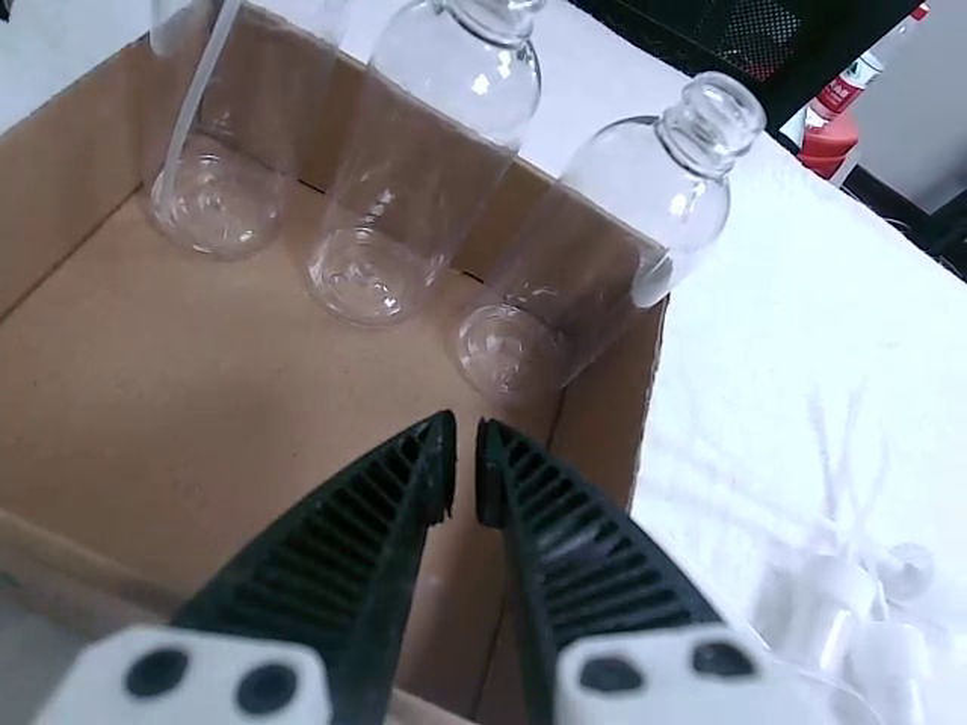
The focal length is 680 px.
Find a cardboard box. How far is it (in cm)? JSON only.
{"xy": [183, 393], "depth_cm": 19.7}
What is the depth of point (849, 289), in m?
0.390
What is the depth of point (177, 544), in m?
0.176
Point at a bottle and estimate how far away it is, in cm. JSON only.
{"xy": [451, 91], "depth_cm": 16.2}
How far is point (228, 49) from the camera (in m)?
0.172
